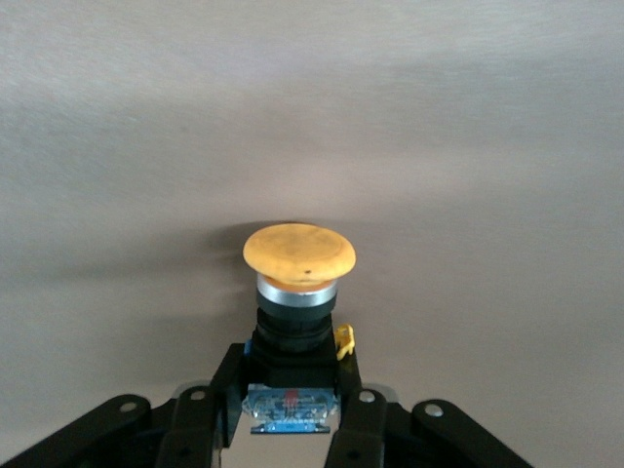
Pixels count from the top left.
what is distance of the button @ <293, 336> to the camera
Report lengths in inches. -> The camera is 5.3 in from the button @ <293, 336>.
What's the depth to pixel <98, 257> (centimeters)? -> The depth is 14.7 cm.
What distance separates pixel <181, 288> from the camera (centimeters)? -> That's 15.4 cm.
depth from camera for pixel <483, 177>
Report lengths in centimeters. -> It's roughly 15.1 cm from the lens.
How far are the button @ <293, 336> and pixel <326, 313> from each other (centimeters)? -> About 1.4 cm apart.
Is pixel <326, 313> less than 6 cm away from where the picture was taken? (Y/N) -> N
